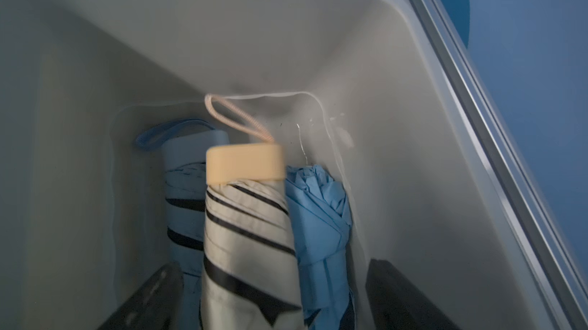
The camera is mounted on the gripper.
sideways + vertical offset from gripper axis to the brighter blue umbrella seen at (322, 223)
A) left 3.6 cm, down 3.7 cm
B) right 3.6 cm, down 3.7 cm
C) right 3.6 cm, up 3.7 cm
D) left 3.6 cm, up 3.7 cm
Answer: B)
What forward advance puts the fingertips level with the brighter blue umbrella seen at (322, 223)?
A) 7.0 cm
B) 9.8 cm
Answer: A)
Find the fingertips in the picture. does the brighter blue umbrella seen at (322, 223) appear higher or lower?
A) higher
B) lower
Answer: A)
